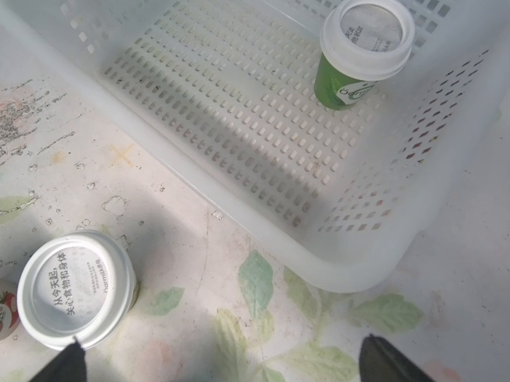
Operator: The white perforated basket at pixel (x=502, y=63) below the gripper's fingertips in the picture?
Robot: No.
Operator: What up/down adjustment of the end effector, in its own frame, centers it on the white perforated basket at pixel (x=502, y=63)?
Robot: Shift 0.067 m up.
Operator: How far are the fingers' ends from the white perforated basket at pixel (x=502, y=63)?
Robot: Something like 0.251 m.
